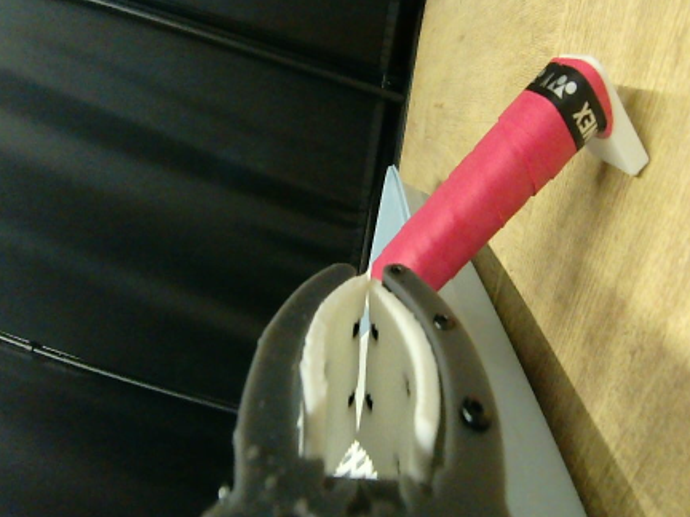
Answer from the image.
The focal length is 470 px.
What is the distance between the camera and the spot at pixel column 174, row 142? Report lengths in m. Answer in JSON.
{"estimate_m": 0.771}
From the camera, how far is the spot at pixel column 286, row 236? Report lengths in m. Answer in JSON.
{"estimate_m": 0.811}
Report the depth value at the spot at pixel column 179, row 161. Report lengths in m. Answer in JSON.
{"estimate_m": 0.776}
